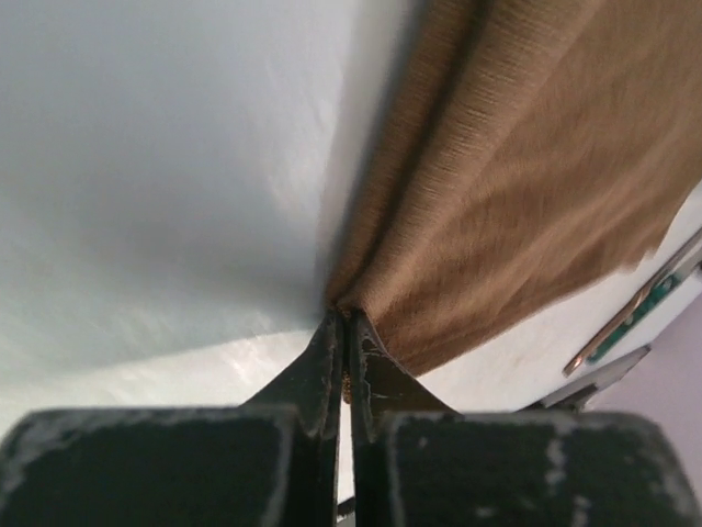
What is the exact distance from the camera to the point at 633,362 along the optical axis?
763mm

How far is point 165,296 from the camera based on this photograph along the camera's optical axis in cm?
10.2

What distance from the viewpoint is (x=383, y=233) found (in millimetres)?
130

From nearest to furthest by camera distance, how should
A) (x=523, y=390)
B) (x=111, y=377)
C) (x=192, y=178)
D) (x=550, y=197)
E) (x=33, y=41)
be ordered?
(x=33, y=41) < (x=192, y=178) < (x=111, y=377) < (x=550, y=197) < (x=523, y=390)

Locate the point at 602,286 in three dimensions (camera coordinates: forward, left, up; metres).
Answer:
(0.325, -0.175, -0.016)

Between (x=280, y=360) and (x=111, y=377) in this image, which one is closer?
(x=111, y=377)

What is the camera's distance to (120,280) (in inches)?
3.65

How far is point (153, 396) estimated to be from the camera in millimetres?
123

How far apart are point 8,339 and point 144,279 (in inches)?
1.02

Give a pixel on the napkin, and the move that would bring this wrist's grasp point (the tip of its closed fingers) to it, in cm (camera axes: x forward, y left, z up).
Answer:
(534, 165), offset (0.4, -6.0, 5.0)

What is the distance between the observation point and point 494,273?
0.180m

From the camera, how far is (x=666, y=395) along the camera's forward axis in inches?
30.49

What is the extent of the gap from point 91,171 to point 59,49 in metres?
0.019

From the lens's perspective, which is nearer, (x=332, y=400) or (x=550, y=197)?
(x=332, y=400)

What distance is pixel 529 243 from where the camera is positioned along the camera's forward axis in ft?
0.598

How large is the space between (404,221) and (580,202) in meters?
0.100

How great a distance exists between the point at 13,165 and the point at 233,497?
6.4 cm

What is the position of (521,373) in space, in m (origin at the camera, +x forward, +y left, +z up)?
(0.359, -0.131, -0.085)
